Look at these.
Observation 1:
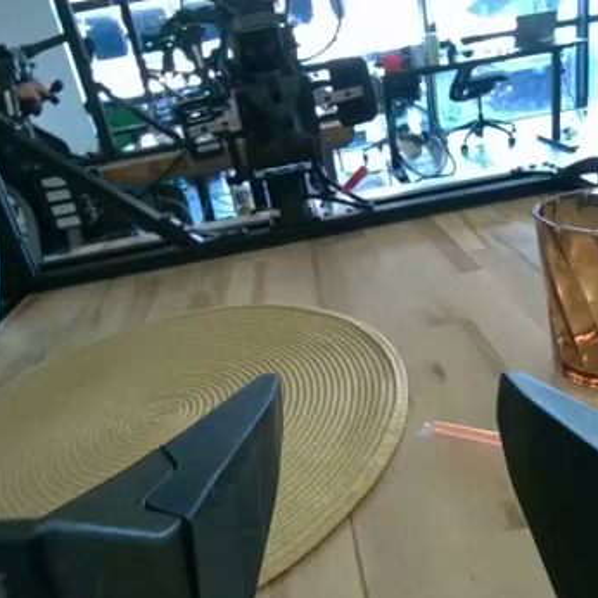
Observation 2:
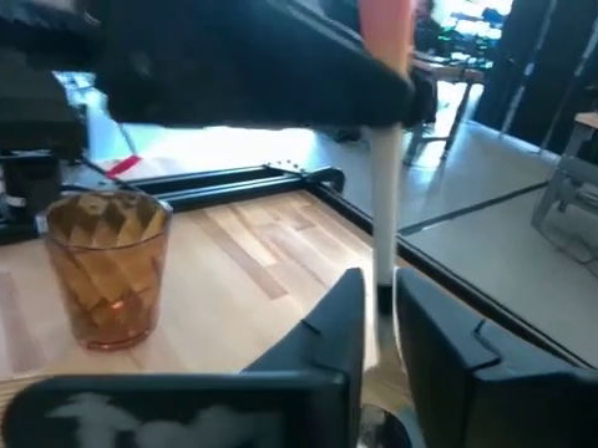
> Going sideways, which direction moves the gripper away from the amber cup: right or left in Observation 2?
right
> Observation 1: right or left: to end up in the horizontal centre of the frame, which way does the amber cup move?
left
